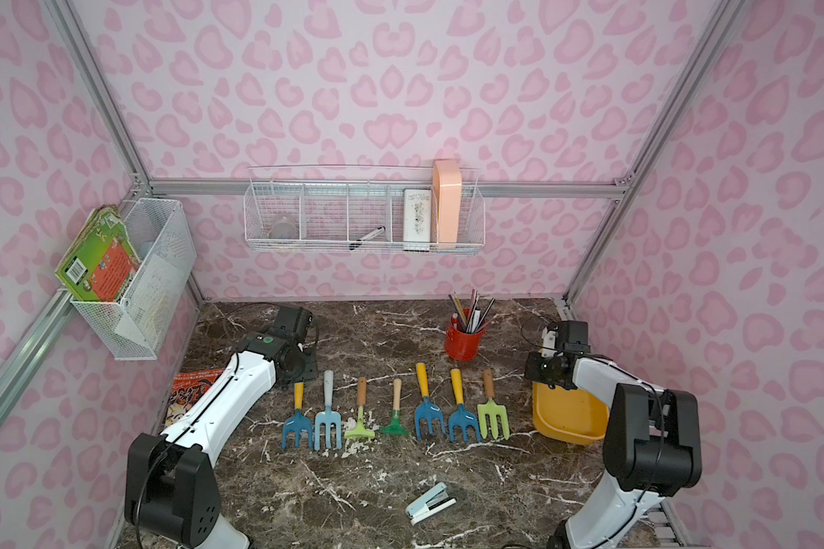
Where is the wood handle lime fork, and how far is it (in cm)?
(491, 408), 98.5 cm
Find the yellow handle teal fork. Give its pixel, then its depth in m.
(296, 422), 0.964 m
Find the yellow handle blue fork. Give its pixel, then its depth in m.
(427, 410), 0.979 m
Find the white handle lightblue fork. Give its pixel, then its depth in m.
(328, 417), 0.972 m
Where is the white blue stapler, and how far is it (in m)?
(436, 498), 0.830 m
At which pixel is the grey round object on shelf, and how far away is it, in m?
(282, 230), 0.979 m
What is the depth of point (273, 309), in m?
1.215
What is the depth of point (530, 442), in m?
0.929
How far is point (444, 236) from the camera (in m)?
0.909
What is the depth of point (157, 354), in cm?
81.7
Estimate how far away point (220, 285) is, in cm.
124.0
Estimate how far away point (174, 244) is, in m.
0.951
